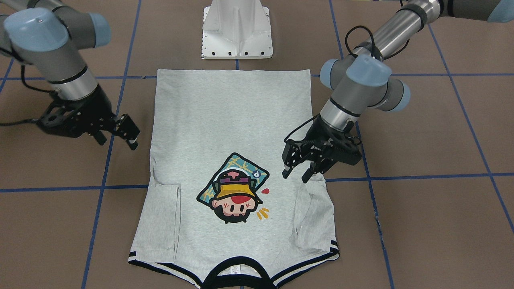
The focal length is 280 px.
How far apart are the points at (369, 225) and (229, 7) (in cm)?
81.2
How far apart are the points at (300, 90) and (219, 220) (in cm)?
52.1
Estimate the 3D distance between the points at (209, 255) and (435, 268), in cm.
61.7
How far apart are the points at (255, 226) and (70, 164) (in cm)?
59.0
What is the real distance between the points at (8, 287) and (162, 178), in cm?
44.9
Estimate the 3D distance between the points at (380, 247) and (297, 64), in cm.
67.4
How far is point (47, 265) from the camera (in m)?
0.72
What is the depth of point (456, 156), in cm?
90.6
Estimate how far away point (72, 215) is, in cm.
77.7
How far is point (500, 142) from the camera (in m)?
0.93
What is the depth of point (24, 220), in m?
0.76
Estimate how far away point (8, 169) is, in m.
0.82
